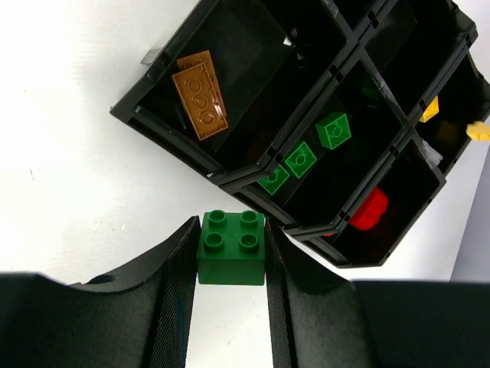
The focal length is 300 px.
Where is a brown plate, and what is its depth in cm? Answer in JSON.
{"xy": [200, 96], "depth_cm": 27.3}
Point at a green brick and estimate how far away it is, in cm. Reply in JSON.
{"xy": [231, 248], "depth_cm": 13.6}
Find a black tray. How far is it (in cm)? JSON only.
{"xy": [176, 149], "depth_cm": 27.2}
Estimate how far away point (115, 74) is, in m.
0.258
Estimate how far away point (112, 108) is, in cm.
23.4
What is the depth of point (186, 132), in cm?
29.0
